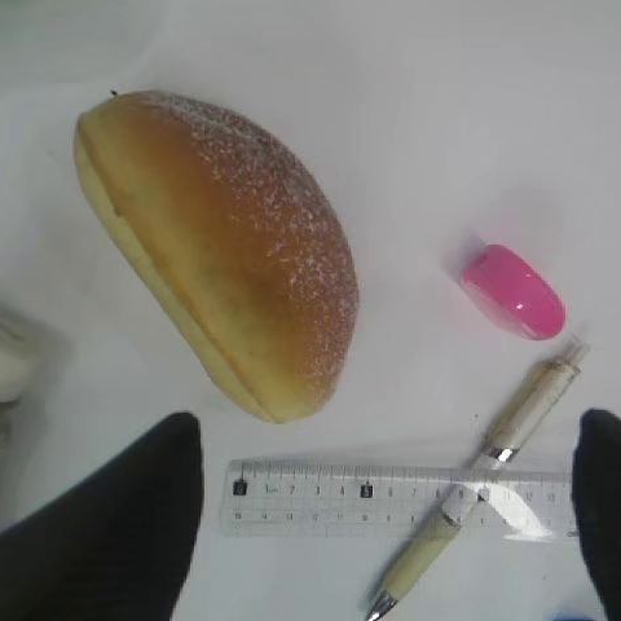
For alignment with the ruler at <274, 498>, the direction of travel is left.
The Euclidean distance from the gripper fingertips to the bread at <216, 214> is 0.09 m.
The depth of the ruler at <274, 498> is 0.25 m.
